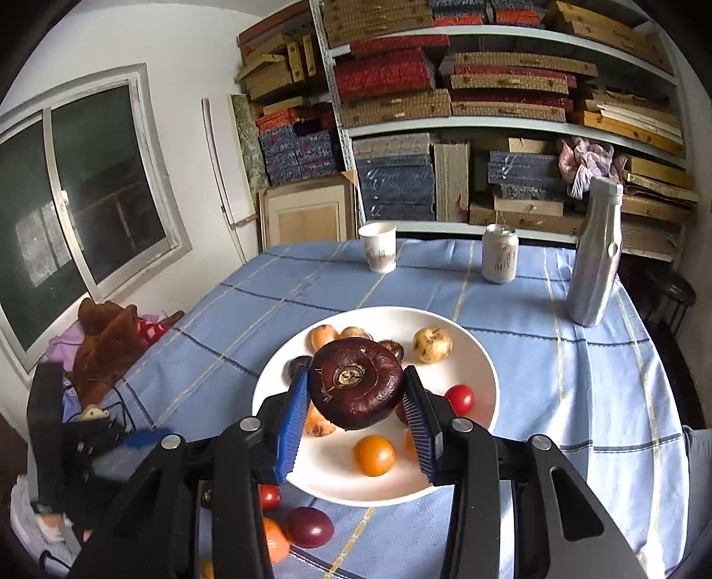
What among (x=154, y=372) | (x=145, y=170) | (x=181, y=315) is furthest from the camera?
(x=145, y=170)

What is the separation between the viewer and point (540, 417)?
219 mm

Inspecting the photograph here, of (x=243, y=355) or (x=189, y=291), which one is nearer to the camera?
(x=243, y=355)

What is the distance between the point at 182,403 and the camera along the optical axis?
322mm

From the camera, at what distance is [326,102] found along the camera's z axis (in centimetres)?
142.3

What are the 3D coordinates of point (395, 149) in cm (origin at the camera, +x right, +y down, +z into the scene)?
(18.4, -75.1, 117.7)

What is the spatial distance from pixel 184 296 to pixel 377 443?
1.42 meters

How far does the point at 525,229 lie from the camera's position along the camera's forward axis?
3.518ft

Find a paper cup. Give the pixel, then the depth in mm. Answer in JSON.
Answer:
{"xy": [378, 247], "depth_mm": 499}

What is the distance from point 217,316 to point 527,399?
53.4 cm

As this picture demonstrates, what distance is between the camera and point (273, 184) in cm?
159.7

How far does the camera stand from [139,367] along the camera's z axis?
1.296 ft

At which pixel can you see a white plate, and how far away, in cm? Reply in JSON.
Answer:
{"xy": [483, 356], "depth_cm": 27.0}

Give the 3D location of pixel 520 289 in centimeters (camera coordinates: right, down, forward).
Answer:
(27.5, -2.4, 40.4)

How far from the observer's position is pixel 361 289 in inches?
19.48

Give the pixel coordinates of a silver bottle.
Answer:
(596,254)

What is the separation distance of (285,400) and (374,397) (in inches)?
1.44

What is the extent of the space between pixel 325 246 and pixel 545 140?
1191 millimetres

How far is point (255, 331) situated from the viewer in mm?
440

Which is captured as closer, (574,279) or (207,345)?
(574,279)

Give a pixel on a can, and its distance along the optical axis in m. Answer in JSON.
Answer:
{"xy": [499, 259], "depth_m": 0.403}

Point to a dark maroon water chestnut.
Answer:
[356, 383]
